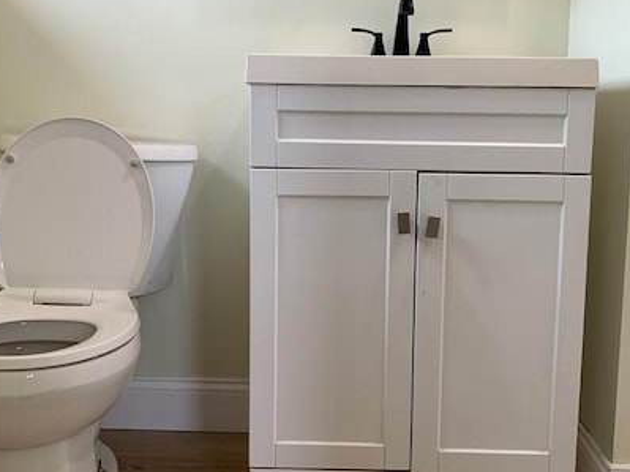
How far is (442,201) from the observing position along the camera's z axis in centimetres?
138

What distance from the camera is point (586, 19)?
1685 millimetres

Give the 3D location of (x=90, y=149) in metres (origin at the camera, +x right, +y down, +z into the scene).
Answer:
(-0.50, -0.20, 1.63)

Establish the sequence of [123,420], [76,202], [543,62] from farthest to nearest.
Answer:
1. [123,420]
2. [76,202]
3. [543,62]

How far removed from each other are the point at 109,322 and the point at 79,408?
194 millimetres

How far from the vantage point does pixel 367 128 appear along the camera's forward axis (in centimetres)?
139

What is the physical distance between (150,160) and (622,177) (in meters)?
1.02

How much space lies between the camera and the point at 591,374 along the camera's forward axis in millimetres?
1681

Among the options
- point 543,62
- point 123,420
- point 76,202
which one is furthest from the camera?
point 123,420

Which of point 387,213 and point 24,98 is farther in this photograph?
point 24,98

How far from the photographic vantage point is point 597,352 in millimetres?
1643

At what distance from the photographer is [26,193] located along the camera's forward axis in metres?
1.64

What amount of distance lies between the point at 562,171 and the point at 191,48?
974mm

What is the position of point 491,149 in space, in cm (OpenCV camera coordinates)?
(33, -16, 137)

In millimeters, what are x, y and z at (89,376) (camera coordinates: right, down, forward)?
(-403, 250, 1310)

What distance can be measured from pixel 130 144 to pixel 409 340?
75 cm

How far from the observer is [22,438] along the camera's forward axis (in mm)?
1305

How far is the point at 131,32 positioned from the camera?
183 cm

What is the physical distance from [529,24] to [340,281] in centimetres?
87

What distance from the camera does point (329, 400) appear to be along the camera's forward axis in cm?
145

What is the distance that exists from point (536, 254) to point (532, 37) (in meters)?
0.68

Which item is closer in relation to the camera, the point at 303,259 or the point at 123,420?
the point at 303,259
